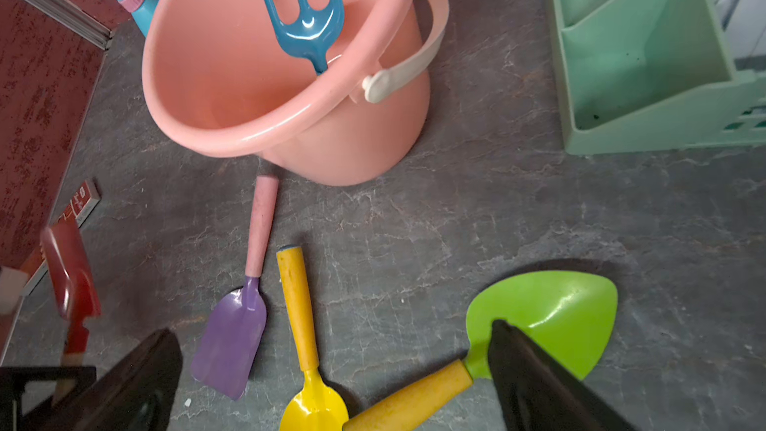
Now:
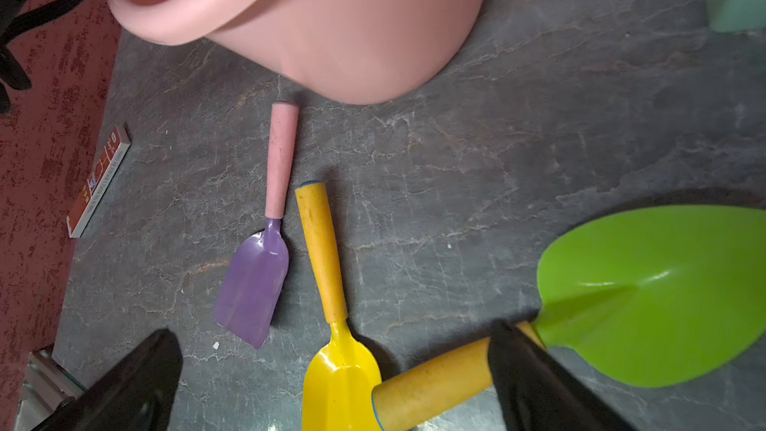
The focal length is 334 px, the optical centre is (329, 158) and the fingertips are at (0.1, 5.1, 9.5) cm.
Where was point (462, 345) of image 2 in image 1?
[413, 382]
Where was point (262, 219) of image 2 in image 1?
[240, 277]
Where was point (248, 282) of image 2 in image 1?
[225, 336]
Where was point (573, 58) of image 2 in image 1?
[486, 161]
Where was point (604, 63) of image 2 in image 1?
[505, 166]
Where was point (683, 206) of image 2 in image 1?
[555, 271]
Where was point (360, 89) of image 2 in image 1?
[335, 176]
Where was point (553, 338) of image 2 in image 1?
[477, 372]
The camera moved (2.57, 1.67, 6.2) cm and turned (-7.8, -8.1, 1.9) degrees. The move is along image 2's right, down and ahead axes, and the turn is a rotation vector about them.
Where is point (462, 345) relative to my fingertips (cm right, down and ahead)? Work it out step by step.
In image 1: (413, 382)
Lens distortion: small, but non-square pixels can throw off triangulation
Depth ≈ 21.4 cm
Right of the camera ≈ 8.5 cm
Down from the camera ≈ 11.2 cm
From the fingertips = (right, down, depth) − fingertips = (8.5, 11.2, 21.4) − (0.1, 5.1, 9.5) = (8.4, 6.1, 11.9) cm
Between the fingers? no
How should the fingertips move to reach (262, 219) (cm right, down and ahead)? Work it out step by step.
In image 1: (240, 277)
Lens distortion: small
With the camera's turn undone = (240, 277) rotated by (7.8, 8.1, -1.9) degrees = (294, 227)
Disparity in x = 294 − 262 = 32 px
Pixels from centre = 294 − 329 = -35 px
Depth = (focal length × move right − pixels from centre × move ahead) / disparity = (334 × 2.57 − (-35) × 6.2) / 32 = (858.38 − (-217)) / 32 = 1075.38 / 32 = 33.6 cm
Right of the camera ≈ -6.9 cm
Down from the camera ≈ 5.7 cm
From the fingertips = (right, down, depth) − fingertips = (-6.9, 5.7, 33.6) − (0.1, 5.1, 9.5) = (-7.0, 0.6, 24.1) cm
Between the fingers? no
